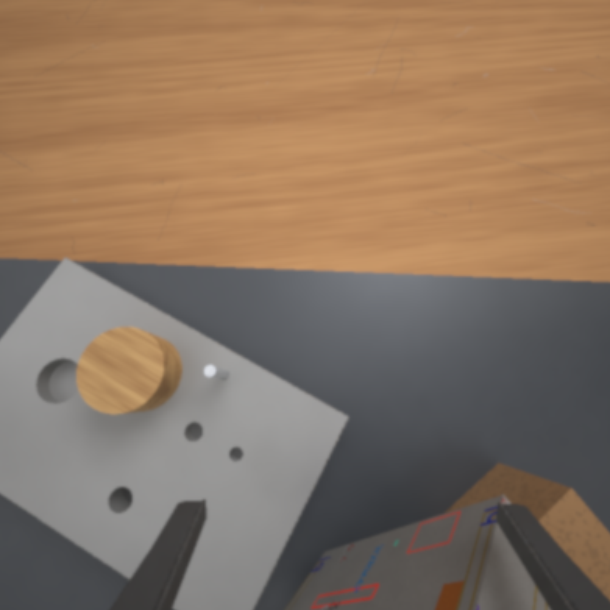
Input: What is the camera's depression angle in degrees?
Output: 76 degrees
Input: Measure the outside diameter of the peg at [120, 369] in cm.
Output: 4 cm
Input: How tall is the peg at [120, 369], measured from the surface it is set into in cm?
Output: 2 cm
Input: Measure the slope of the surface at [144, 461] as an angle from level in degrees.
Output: 0 degrees
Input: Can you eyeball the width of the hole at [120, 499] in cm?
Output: 1 cm
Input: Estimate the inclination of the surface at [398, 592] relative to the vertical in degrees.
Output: 0 degrees
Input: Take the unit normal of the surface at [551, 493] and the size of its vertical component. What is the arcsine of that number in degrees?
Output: 0 degrees
